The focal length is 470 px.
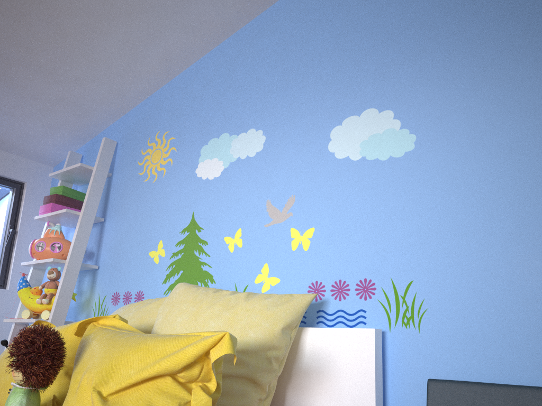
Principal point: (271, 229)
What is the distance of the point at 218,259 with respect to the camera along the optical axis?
2.03 m

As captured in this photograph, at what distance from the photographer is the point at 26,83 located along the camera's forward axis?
241 cm

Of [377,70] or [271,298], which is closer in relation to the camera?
[271,298]

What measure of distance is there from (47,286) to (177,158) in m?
0.95

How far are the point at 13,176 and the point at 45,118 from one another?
515 mm

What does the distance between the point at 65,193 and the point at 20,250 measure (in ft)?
1.94

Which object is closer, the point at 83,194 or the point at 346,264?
the point at 346,264

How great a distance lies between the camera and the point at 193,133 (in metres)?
2.32

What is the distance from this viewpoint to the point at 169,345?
3.96ft

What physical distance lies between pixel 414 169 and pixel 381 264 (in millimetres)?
334

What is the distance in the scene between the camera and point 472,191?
143 centimetres

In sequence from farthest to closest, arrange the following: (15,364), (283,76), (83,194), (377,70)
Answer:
(83,194)
(283,76)
(377,70)
(15,364)

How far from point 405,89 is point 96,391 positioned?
1.36 meters

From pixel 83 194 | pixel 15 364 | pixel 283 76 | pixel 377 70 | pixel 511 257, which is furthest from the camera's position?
pixel 83 194

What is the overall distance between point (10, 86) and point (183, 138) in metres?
0.94

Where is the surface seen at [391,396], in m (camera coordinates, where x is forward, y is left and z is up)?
(1.45, -0.37, -0.52)

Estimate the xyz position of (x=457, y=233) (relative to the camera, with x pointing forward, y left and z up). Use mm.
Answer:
(1431, -570, -16)

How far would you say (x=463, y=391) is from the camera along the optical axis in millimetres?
1268

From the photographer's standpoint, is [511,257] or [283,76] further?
[283,76]

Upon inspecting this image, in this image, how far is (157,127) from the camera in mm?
2519

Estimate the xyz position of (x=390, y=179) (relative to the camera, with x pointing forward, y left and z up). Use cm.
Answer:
(161, -41, 17)

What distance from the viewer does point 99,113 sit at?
2715mm

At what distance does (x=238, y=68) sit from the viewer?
222 centimetres
